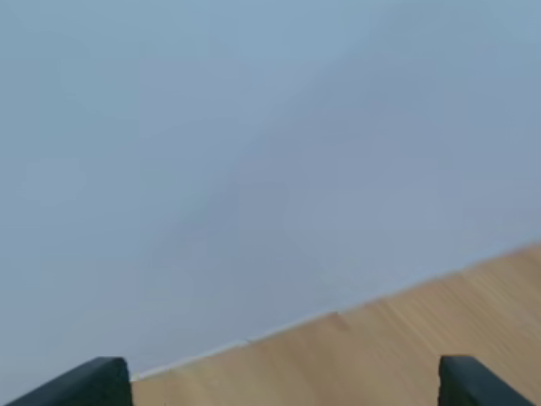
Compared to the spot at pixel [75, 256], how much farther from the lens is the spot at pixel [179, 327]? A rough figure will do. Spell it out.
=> sixty-seven millimetres
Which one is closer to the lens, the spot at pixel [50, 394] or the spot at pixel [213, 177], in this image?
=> the spot at pixel [50, 394]
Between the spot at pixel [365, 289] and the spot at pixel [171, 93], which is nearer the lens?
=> the spot at pixel [171, 93]
